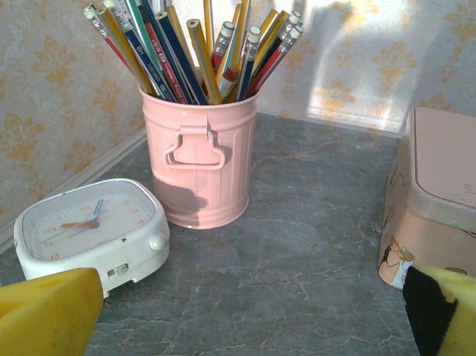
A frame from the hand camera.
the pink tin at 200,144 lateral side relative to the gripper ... Left.
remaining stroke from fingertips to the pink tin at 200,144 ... 5.4in.
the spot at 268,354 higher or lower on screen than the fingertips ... Lower.
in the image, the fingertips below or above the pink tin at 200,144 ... Below.
